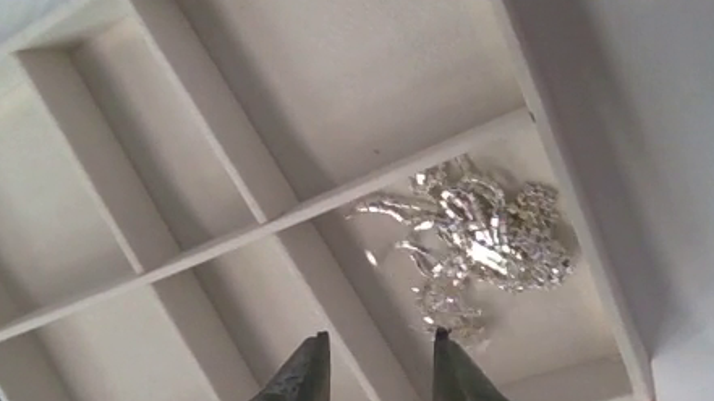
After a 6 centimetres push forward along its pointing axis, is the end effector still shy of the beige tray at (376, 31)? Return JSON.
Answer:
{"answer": true}
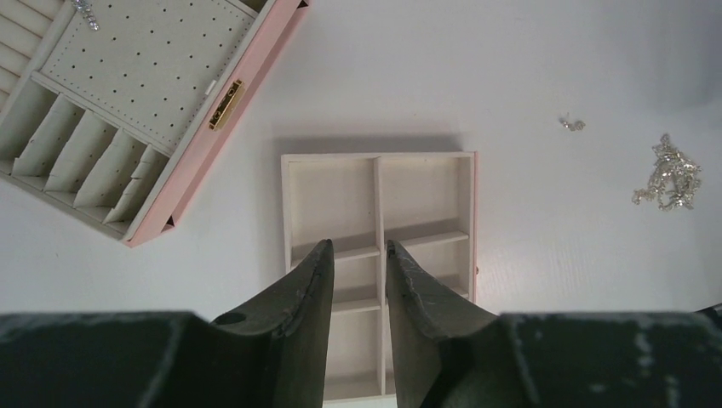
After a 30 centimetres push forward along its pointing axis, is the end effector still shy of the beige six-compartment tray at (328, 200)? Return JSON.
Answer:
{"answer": false}
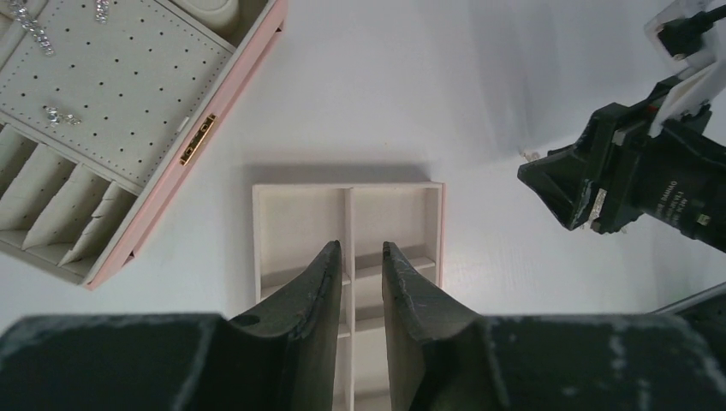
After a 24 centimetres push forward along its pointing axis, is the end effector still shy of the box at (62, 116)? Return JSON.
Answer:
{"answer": false}
